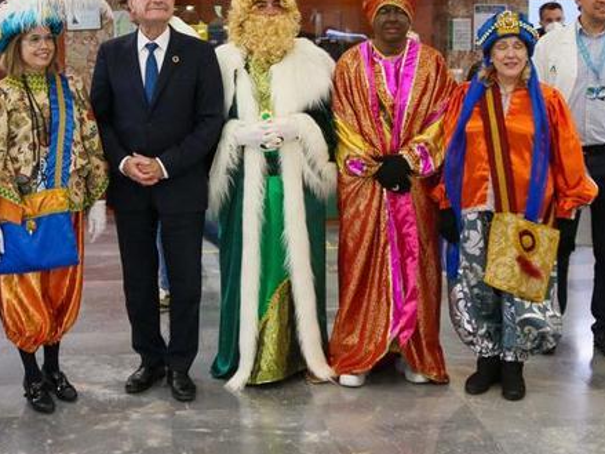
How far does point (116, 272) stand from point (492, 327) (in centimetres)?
322

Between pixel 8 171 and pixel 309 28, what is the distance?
5843 mm

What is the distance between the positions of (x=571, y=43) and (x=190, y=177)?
190cm

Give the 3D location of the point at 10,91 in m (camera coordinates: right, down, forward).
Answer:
(-1.11, -0.51, 3.65)

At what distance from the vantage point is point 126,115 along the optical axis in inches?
152

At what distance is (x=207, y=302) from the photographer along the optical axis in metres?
5.75

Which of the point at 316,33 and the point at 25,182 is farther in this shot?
the point at 316,33

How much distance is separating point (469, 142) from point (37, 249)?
174cm

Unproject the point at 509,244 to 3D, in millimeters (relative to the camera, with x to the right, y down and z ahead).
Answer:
(813, 70, 3814)

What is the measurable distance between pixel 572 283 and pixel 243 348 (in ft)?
9.24

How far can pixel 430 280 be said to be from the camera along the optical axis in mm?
4095

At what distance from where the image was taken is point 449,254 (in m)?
4.08

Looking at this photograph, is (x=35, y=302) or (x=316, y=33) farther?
(x=316, y=33)

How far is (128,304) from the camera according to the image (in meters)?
4.04

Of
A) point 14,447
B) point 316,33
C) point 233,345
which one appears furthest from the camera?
point 316,33

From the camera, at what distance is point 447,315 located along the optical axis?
5469mm

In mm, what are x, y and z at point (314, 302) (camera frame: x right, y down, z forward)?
(52, 323, 4143)

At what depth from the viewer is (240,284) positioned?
4.12 m

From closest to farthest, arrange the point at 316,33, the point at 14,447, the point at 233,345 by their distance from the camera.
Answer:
1. the point at 14,447
2. the point at 233,345
3. the point at 316,33

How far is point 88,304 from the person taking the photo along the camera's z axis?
18.6ft

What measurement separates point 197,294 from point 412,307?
90 cm

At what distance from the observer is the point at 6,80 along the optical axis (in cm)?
366
